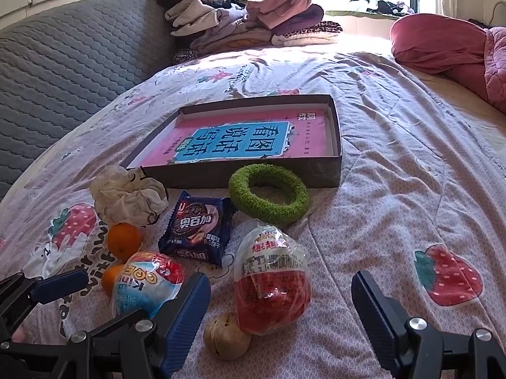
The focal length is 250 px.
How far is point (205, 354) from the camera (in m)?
0.149
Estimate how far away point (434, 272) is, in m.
0.175
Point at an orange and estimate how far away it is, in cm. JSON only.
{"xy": [108, 273], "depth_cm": 17.7}
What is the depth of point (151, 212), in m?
0.211
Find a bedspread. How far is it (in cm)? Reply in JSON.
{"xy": [425, 210], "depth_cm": 22.3}
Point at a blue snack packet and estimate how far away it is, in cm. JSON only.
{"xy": [197, 233], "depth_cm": 20.2}
